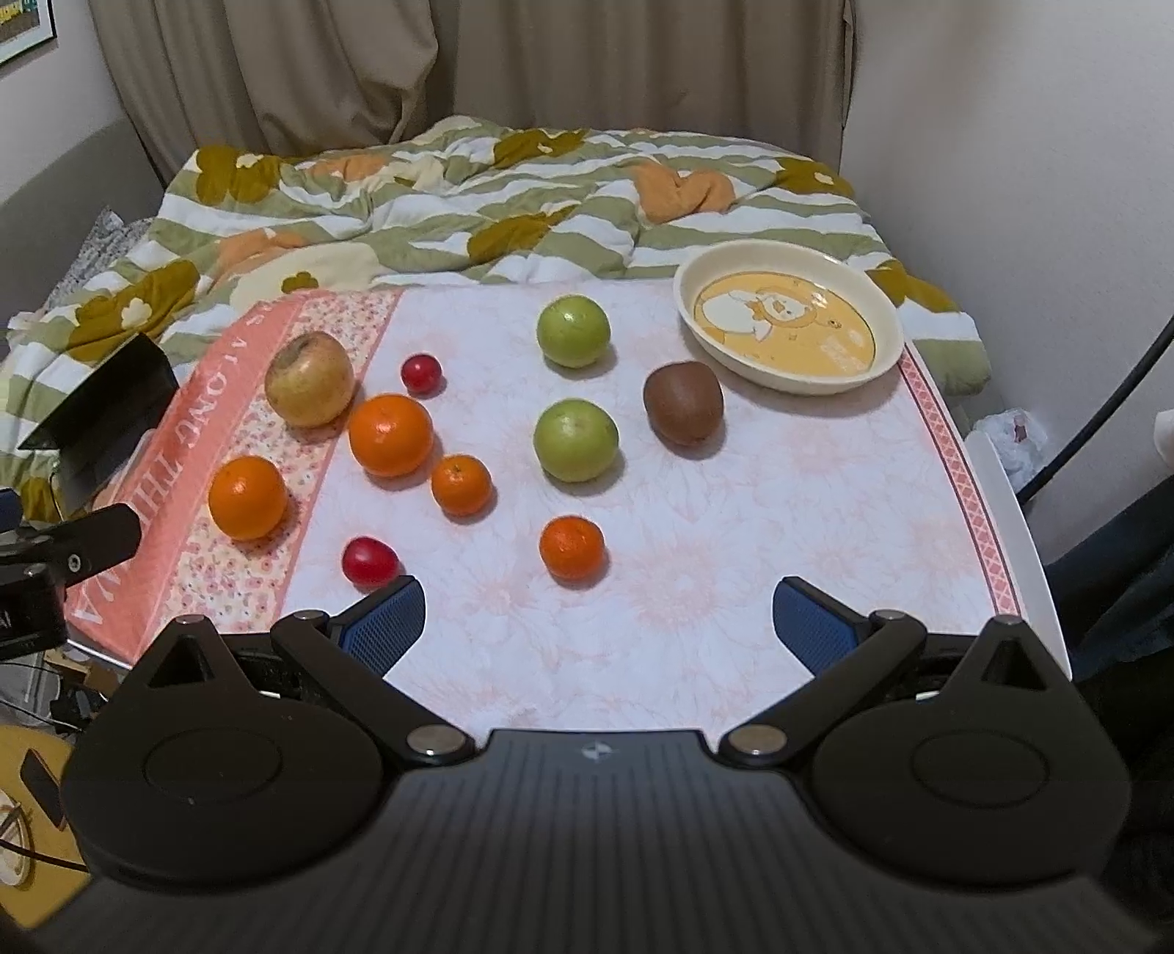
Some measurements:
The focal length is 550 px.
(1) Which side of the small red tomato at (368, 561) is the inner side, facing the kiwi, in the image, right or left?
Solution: right
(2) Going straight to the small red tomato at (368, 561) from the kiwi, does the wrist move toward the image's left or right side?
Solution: left
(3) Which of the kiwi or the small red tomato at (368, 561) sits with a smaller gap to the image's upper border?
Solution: the kiwi
